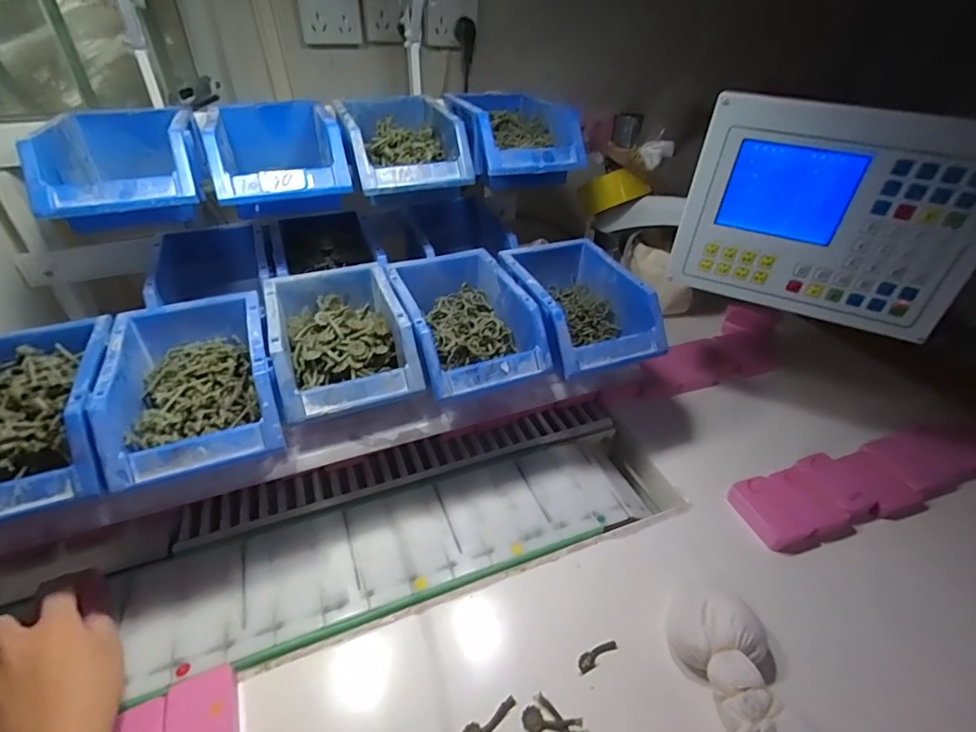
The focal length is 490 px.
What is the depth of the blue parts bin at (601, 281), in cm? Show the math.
Opposite edges: (499, 252), (667, 349)
Actual span ≈ 21.8 cm
Apparent span = √((667 − 499)² + (349 − 252)²) = 194 px
Depth = focal length × actual span / apparent span = 490 × 21.8 / 194 = 55.1 cm
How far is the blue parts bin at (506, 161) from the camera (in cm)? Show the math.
Opposite edges: (443, 97), (586, 165)
Actual span ≈ 19.9 cm
Apparent span = √((586 − 443)² + (165 − 97)²) = 158 px
Depth = focal length × actual span / apparent span = 490 × 19.9 / 158 = 61.7 cm
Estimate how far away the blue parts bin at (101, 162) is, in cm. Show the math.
Opposite edges: (23, 177), (204, 156)
Actual span ≈ 18.0 cm
Apparent span = √((204 − 23)² + (177 − 156)²) = 182 px
Depth = focal length × actual span / apparent span = 490 × 18.0 / 182 = 48.5 cm
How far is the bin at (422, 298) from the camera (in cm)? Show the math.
Opposite edges: (450, 253), (494, 391)
Actual span ≈ 15.2 cm
Apparent span = √((494 − 450)² + (391 − 253)²) = 145 px
Depth = focal length × actual span / apparent span = 490 × 15.2 / 145 = 51.4 cm
